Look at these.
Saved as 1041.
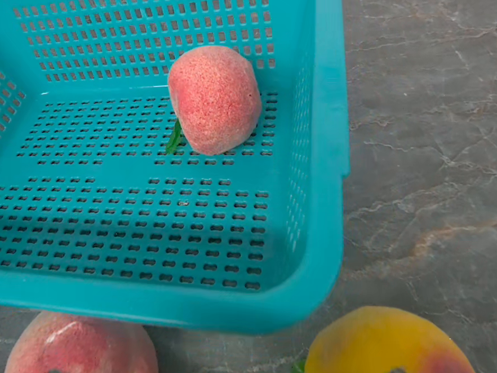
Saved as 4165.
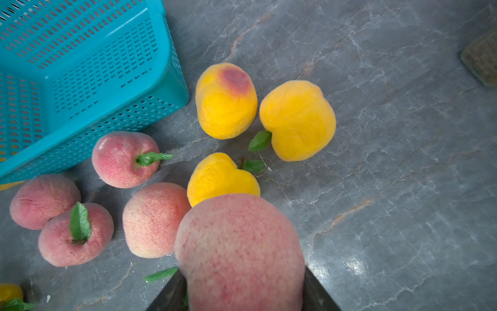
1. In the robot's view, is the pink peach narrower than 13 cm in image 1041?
yes
